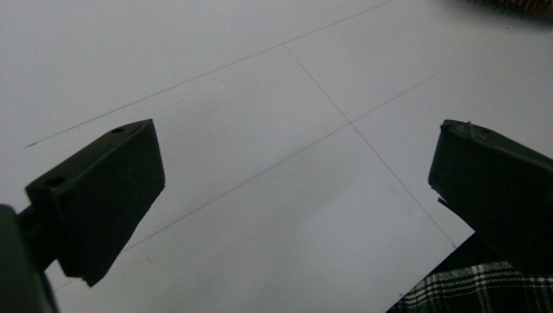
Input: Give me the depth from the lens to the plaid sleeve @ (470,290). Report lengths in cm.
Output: 22.3 cm
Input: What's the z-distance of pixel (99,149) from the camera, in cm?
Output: 7.0 cm
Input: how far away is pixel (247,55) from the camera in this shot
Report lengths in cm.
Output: 23.2 cm
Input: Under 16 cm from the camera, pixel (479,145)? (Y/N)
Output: Y
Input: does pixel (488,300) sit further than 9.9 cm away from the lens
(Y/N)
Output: Y
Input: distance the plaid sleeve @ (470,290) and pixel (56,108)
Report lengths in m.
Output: 0.335 m
